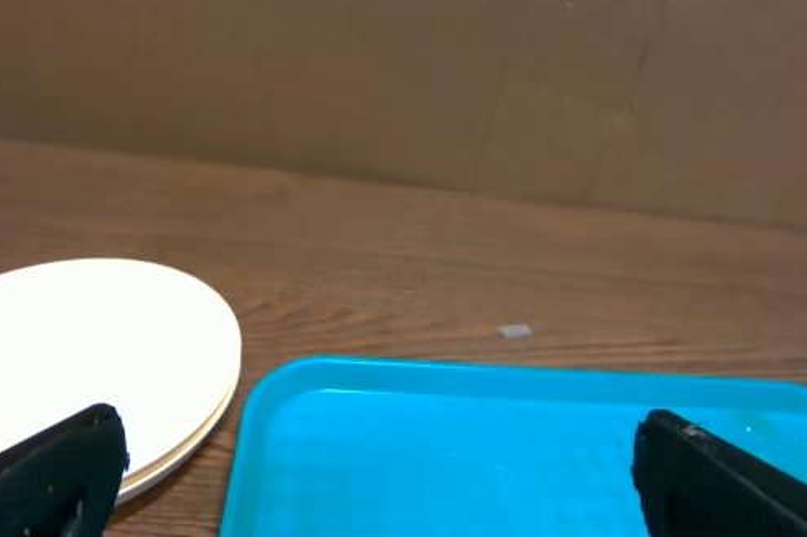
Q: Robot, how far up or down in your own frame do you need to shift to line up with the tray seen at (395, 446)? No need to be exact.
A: 6 in down
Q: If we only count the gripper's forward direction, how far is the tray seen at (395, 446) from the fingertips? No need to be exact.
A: Roughly 6 in
